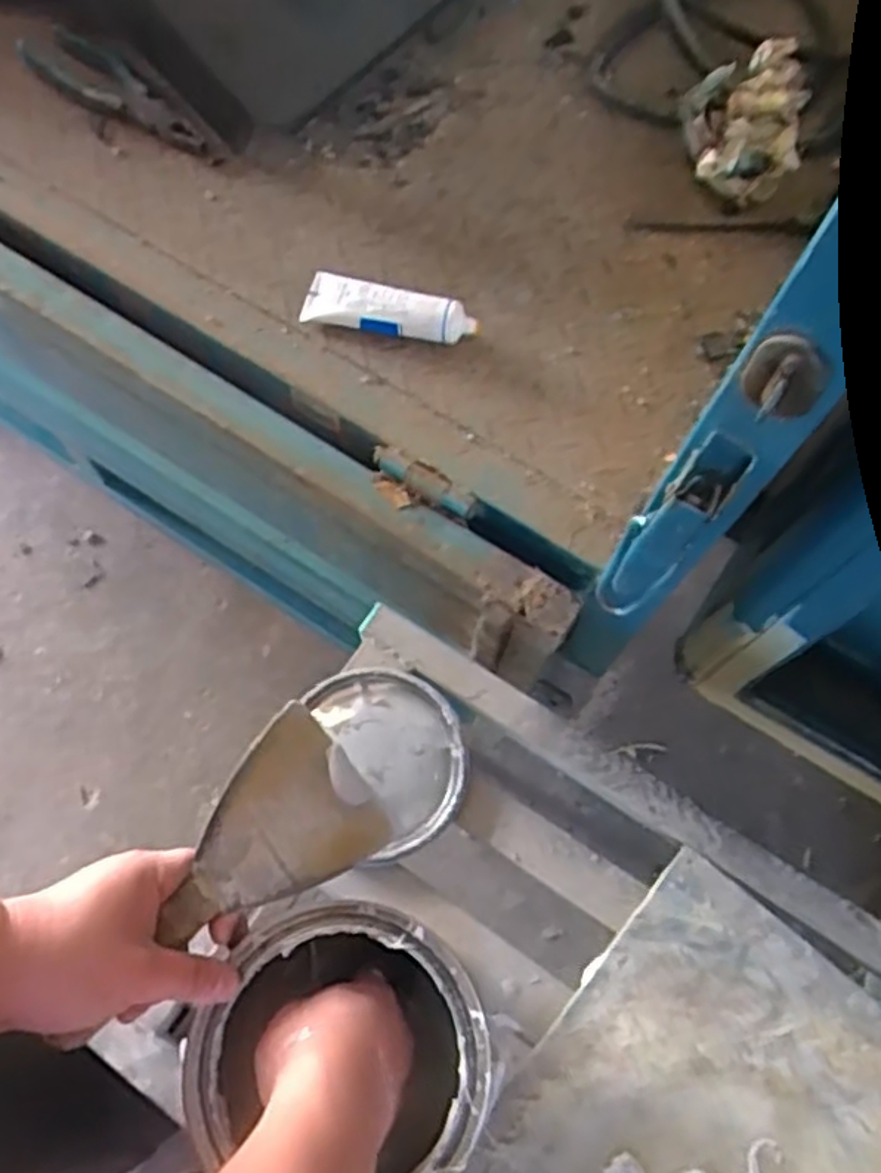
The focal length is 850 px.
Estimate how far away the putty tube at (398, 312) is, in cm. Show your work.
Edge pixels: (305, 296), (477, 322)
Real span ≈ 15.0 cm
Apparent span = sqrt((477 - 305)^2 + (322 - 296)^2) = 174 px
Depth = focal length * real span / apparent span = 850 * 15.0 / 174 = 73.3 cm
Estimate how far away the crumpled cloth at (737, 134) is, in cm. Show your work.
Edge pixels: (763, 41), (762, 202)
Real span ≈ 14.7 cm
Apparent span = sqrt((763 - 762)^2 + (202 - 41)^2) = 161 px
Depth = focal length * real span / apparent span = 850 * 14.7 / 161 = 77.6 cm
